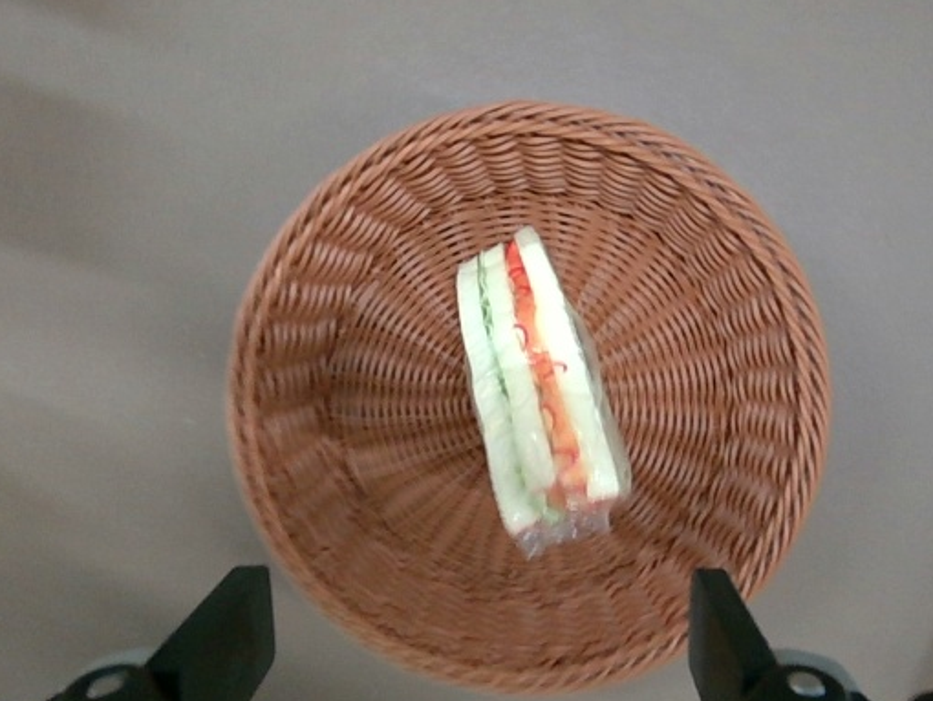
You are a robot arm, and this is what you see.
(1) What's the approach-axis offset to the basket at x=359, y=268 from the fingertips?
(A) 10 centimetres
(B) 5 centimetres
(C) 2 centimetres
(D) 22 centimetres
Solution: (D)
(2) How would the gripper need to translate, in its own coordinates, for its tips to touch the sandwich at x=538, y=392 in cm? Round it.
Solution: 1 centimetre right, then 1 centimetre up, then 13 centimetres forward.
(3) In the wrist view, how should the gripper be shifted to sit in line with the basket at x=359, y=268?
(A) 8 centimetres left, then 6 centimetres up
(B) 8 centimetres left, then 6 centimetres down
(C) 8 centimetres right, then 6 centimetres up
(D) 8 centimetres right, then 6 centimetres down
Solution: (A)
